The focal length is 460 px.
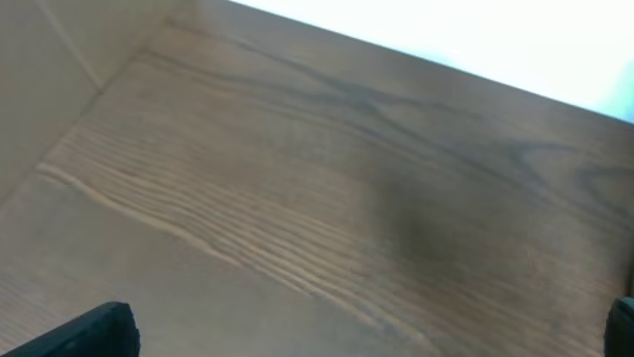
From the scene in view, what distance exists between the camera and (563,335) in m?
0.428

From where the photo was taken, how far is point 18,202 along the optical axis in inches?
21.75

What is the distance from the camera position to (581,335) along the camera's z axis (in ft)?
1.399

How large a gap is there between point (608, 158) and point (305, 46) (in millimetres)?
417

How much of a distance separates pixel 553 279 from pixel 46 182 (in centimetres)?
58.5

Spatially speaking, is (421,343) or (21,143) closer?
(421,343)

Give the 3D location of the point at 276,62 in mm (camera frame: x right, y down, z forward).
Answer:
(-55, -161, 630)

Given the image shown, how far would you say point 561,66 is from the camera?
521 mm

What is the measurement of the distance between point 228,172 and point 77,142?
20.2cm

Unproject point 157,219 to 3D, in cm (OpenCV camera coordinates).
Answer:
(-17.8, 4.5, 52.7)

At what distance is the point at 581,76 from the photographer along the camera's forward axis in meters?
0.519

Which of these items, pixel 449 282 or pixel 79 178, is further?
pixel 79 178

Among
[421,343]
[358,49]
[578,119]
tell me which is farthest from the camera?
[358,49]

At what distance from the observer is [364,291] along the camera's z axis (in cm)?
46.7

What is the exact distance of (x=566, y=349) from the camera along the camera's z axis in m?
0.422

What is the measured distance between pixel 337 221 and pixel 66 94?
1.215 ft

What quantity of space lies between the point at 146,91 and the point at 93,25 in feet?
0.323

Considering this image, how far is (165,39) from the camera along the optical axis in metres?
0.667

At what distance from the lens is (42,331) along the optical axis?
1.564 ft

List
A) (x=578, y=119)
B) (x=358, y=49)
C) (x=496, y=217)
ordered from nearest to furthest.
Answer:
(x=496, y=217) < (x=578, y=119) < (x=358, y=49)

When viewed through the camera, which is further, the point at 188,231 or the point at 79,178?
the point at 79,178

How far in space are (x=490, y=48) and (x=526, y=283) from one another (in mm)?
287

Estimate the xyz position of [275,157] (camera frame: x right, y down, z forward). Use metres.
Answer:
(-0.049, -0.026, 0.554)
